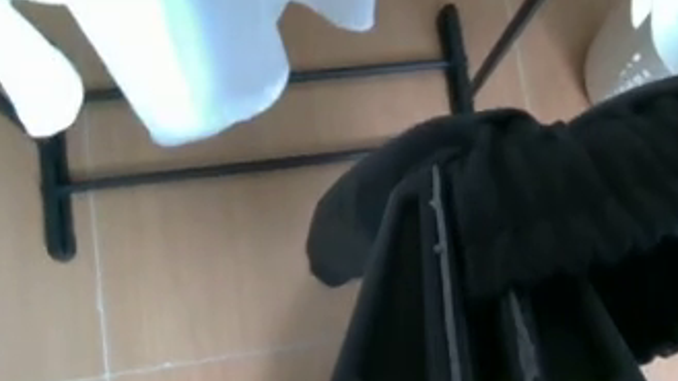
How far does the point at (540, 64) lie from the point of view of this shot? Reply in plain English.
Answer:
The camera is separated from the point at (540, 64) by 131.6 centimeters.
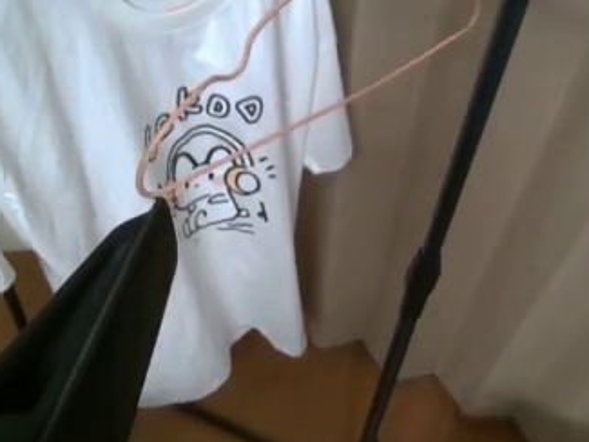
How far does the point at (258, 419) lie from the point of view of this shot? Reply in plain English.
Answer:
The camera is separated from the point at (258, 419) by 133.7 centimeters.
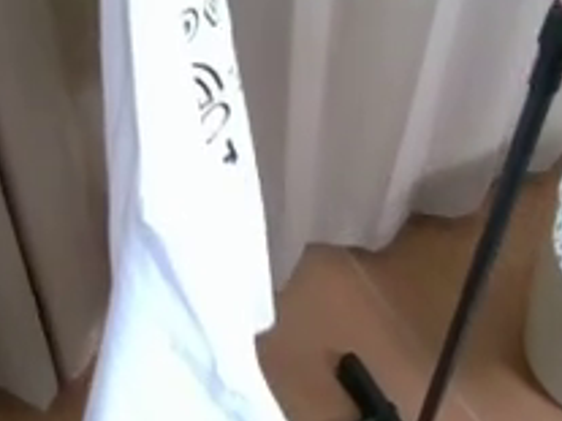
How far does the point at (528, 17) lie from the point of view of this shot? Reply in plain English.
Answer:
The camera is separated from the point at (528, 17) by 137.0 centimeters.
